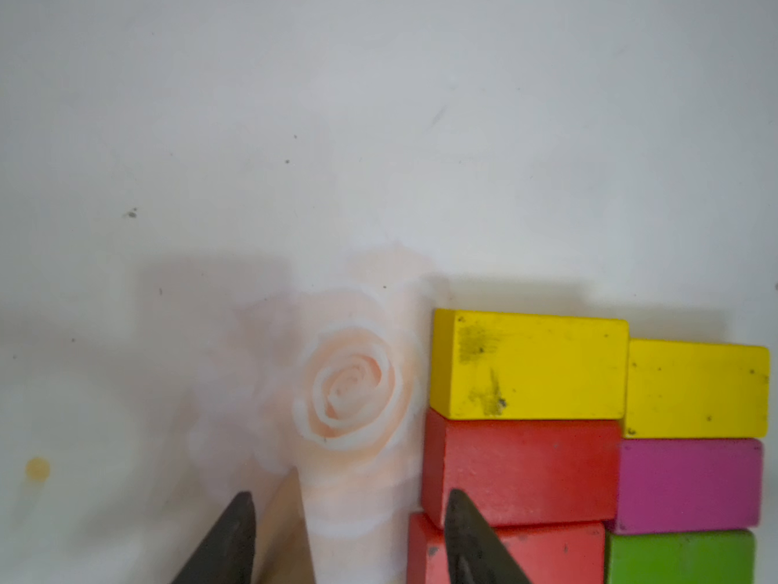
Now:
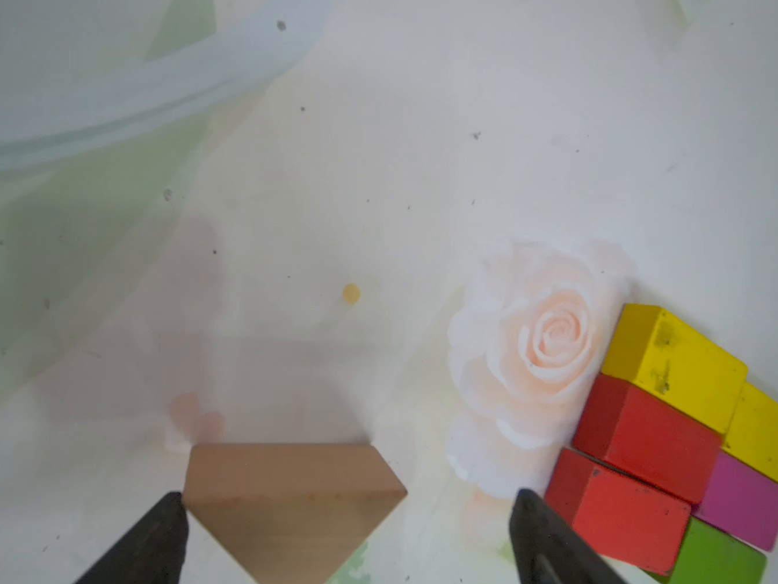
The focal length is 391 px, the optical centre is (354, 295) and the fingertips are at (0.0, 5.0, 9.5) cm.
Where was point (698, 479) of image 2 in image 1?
[602, 489]
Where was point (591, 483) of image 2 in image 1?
[429, 566]
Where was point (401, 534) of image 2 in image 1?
out of view
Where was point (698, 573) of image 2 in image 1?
out of view
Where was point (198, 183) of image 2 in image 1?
out of view
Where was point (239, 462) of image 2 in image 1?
out of view
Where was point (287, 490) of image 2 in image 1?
out of view
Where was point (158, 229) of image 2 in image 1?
out of view
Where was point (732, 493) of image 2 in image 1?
[663, 484]
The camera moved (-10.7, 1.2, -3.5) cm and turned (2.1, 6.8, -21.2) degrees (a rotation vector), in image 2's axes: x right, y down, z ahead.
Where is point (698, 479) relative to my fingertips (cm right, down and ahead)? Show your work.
Match in image 1: (602, 489)
Lens distortion: small
With the camera's turn undone = (602, 489) rotated by (-2.1, -6.8, 21.2) degrees = (463, 562)
Parallax in x = 463 − 698 = -235 px
Pixels from centre = 463 − 354 = 109 px
Depth = (focal length × move right − pixels from centre × move ahead) ÷ parallax = (391 × (-10.7) − 109 × (-3.5)) ÷ (-235) = (-4183.7 − (-381.5)) ÷ (-235) = -3802.2 ÷ (-235) = 16.2 cm
Right of the camera ≈ 14.4 cm
Down from the camera ≈ 7.2 cm
From the fingertips = (right, down, depth) − fingertips = (14.4, 7.2, 16.2) − (0.0, 5.0, 9.5) = (14.4, 2.2, 6.7) cm
Would the fingertips close on that exact spot? no
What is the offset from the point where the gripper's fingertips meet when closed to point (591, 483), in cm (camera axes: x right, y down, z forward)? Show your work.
Match in image 1: (429, 566)
Lens distortion: small
With the camera's turn undone = (429, 566) rotated by (-2.1, -6.8, 21.2) degrees = (276, 588)
Parallax in x = 276 − 591 = -315 px
Pixels from centre = 276 − 354 = -78 px
Depth = (focal length × move right − pixels from centre × move ahead) ÷ parallax = (391 × (-10.7) − (-78) × (-3.5)) ÷ (-315) = (-4183.7 − 273) ÷ (-315) = -4456.7 ÷ (-315) = 14.1 cm
Right of the camera ≈ 8.6 cm
Down from the camera ≈ 6.4 cm
From the fingertips = (right, down, depth) − fingertips = (8.6, 6.4, 14.1) − (0.0, 5.0, 9.5) = (8.6, 1.4, 4.6) cm
Would the fingertips close on that exact spot? no
